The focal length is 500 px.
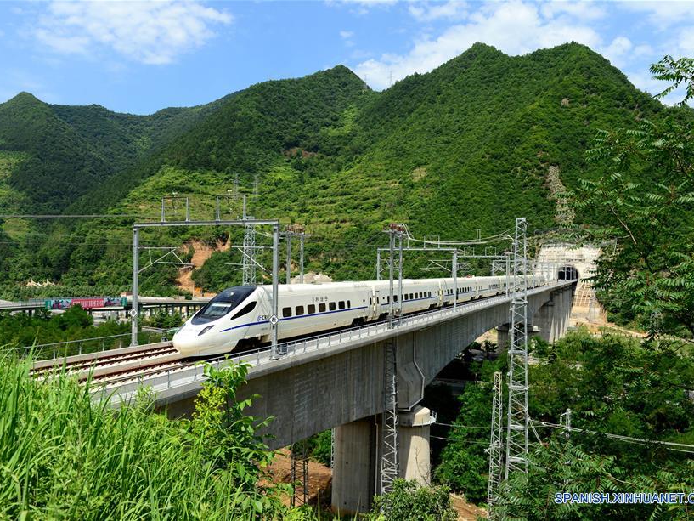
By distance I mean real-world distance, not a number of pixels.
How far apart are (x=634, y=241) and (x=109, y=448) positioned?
25.2 feet

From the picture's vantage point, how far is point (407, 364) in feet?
91.1

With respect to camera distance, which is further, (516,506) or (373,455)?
(373,455)

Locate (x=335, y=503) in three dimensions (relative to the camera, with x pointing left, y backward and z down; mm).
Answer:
(612, -27542, 13335)

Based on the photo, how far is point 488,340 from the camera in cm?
7264

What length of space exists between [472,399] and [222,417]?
112 ft

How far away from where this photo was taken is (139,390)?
23.1 feet

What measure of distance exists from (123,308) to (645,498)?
194 feet

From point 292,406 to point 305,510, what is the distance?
10293mm

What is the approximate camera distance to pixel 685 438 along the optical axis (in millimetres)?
27533

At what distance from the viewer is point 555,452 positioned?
9.26m

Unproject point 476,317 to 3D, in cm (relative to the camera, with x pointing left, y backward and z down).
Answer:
(-1028, -4004, 455)

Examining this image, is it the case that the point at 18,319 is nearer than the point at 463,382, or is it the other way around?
the point at 18,319

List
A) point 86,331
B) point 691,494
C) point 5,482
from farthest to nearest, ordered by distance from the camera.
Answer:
point 86,331
point 691,494
point 5,482

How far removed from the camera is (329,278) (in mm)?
73059

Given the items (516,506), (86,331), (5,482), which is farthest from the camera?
(86,331)

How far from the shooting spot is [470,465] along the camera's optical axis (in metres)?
34.1

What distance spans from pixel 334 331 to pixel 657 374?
16717 mm

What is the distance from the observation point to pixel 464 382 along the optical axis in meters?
53.0

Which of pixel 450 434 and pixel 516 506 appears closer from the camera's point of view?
pixel 516 506

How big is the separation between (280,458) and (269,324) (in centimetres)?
2466

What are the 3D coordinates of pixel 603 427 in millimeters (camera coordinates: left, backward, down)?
(-4284, -8394, 2784)

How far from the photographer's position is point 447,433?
38317 millimetres
